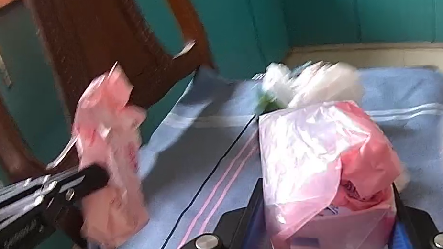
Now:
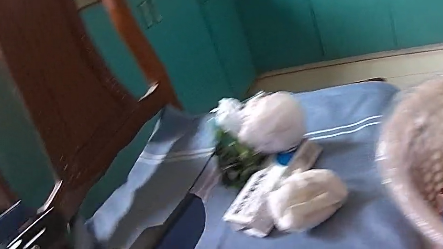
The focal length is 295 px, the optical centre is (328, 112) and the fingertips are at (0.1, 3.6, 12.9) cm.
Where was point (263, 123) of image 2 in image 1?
[320, 94]
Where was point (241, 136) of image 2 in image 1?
[291, 106]
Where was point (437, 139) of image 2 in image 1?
out of view
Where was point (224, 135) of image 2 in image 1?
[269, 103]
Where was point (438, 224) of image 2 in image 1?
out of view
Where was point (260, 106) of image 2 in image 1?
[318, 75]
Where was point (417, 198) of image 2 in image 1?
out of view
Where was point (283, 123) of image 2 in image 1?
[341, 97]
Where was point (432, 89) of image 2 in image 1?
out of view
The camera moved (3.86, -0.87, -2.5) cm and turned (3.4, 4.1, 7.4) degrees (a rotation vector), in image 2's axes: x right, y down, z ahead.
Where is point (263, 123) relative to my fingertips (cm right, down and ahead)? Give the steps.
Same point in image 1: (320, 94)
Lens distortion: small
Corrected for the turn = (320, 94) rotated by (-3.4, -4.1, -7.4) degrees = (298, 114)
Shift in x = 298 − 263 = 35 px
Pixels from centre = 298 − 328 = -30 px
Depth = (focal length × move right − pixels from centre × move ahead) ÷ shift = (295 × 3.86 − (-30) × (-2.5)) ÷ 35 = (1138.7 − 75) ÷ 35 = 1063.7 ÷ 35 = 30.4 cm
Right of the camera = (x − centre x) × depth ÷ focal length = (263 − 328) × 30.4 ÷ 295 = -6.7 cm
Down from the camera = (y − centre y) × depth ÷ focal length = (123 − 112) × 30.4 ÷ 295 = 1.1 cm
Offset = (right, down, depth) − fingertips = (-6.7, 1.1, 30.4) − (0.1, 3.6, 12.9) = (-6.8, -2.5, 17.5) cm
Is that point where the fingertips would close? no
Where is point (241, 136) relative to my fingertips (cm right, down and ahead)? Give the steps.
Same point in image 1: (291, 106)
Lens distortion: too large to triangulate
Estimated depth ≈ 32.0 cm
Right of the camera ≈ -9.7 cm
Down from the camera ≈ 2.7 cm
Offset = (right, down, depth) − fingertips = (-9.7, 2.7, 32.0) − (0.1, 3.6, 12.9) = (-9.8, -0.9, 19.1) cm
Is that point where the fingertips would close? no
